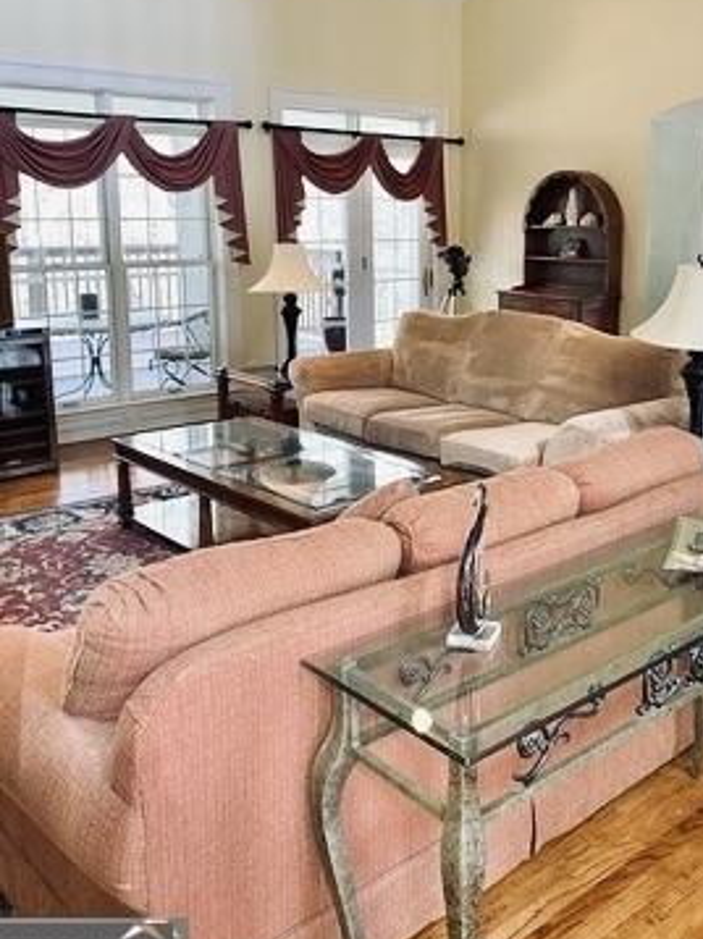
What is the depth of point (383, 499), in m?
2.117
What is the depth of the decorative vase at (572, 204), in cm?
738.3
